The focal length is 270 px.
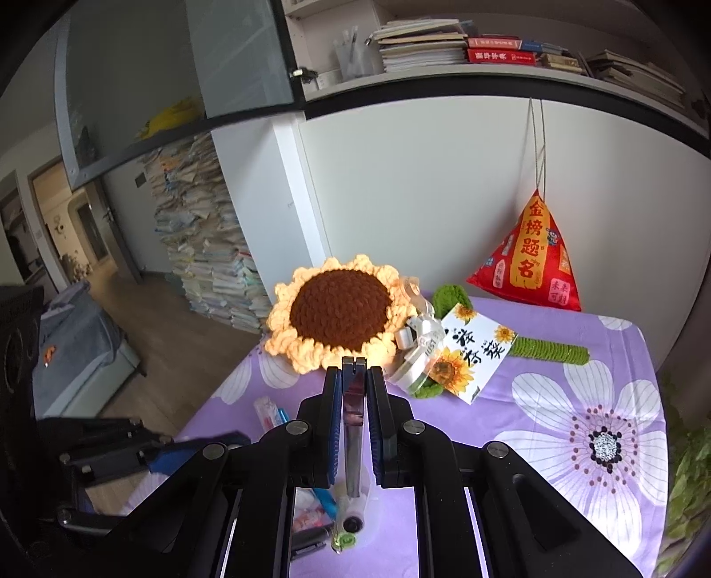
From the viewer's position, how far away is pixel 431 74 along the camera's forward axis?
372mm

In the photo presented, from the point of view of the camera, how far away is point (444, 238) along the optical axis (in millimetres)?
569

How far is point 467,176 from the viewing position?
461 millimetres

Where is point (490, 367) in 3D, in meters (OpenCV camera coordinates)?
(0.146, 0.067, 0.261)

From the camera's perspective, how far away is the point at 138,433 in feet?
0.333

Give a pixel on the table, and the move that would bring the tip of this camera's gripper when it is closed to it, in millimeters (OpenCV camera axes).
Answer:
(548, 400), offset (213, 69, 101)

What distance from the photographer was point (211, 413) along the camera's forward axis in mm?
306

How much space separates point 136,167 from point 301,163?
6.668 feet

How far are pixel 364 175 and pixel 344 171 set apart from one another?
49mm

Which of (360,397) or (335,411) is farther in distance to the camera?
(360,397)

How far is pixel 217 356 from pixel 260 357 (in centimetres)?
100.8

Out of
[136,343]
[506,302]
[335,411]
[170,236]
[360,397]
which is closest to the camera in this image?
[335,411]

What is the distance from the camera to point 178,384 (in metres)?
1.094

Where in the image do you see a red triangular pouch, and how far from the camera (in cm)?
[531,258], 37.2 cm

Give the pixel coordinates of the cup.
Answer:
(355, 511)

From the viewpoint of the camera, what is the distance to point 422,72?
37.7 cm

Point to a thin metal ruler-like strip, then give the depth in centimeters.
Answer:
[353, 427], 12.2 centimeters

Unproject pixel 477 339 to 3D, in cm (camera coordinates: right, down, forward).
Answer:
(14.2, 4.1, 28.9)

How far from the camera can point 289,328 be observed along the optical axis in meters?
0.340

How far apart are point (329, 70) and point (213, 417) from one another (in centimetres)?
75.2

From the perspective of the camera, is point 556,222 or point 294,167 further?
point 294,167
